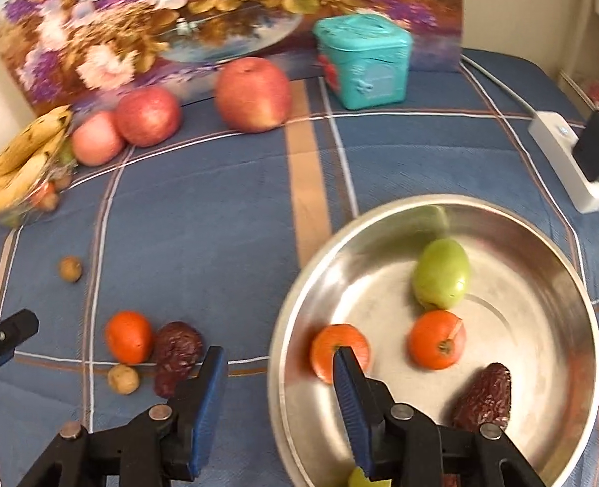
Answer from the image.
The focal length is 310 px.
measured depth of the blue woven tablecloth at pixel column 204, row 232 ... 0.241 meters
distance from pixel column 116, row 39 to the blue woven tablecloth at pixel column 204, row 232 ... 0.274 meters
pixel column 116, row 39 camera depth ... 0.256 meters
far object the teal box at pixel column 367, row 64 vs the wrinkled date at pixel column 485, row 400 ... the teal box
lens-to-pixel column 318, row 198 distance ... 0.236 meters
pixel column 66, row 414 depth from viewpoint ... 0.183 meters
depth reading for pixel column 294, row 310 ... 0.175 meters
